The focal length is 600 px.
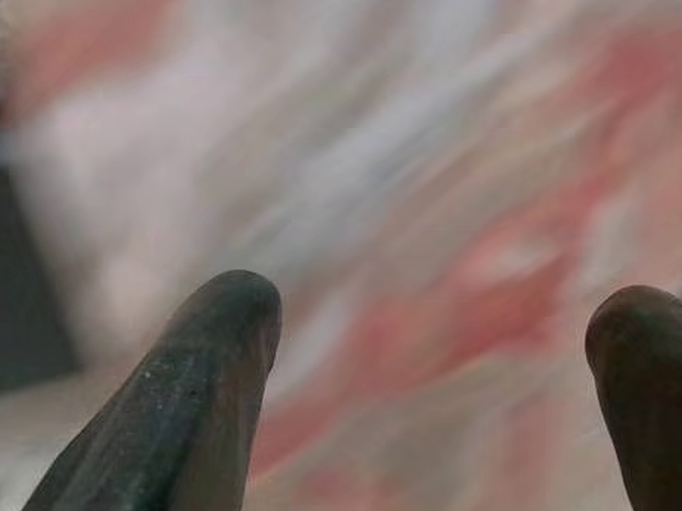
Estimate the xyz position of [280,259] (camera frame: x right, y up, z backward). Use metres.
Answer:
(-0.013, -0.001, -0.133)

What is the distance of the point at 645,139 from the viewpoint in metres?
0.156

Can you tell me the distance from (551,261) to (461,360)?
0.039 m

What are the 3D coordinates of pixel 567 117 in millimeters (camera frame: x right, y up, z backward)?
(55, 34, -142)

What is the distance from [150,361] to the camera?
71 mm

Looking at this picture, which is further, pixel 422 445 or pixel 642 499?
pixel 422 445

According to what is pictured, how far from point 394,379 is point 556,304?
5.6 centimetres

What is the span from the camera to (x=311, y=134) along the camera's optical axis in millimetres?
121

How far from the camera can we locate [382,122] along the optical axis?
0.125 metres

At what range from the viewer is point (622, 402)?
85 mm

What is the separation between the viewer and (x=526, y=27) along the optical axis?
0.411 ft

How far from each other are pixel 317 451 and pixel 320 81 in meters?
0.105

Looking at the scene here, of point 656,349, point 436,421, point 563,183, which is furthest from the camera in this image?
point 436,421

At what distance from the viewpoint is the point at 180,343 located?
7.4cm

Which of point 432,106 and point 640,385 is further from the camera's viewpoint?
point 432,106

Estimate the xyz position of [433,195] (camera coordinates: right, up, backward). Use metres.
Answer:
(0.022, 0.014, -0.140)

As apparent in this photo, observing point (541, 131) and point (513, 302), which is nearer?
point (541, 131)

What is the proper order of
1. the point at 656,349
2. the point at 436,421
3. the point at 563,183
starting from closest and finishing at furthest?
the point at 656,349
the point at 563,183
the point at 436,421

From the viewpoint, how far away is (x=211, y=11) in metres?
0.104

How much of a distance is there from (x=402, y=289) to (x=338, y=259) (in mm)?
22

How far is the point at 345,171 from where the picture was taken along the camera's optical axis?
128mm

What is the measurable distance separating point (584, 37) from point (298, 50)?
66 mm
